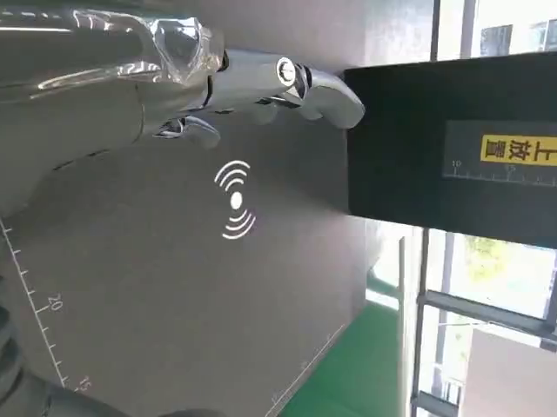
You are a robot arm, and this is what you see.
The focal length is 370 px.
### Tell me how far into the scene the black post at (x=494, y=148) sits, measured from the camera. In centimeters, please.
29.1 cm

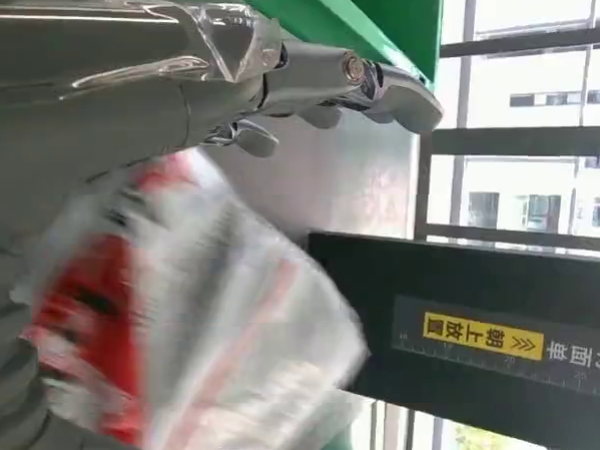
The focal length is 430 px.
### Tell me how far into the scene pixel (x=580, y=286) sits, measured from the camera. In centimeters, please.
28.7 cm

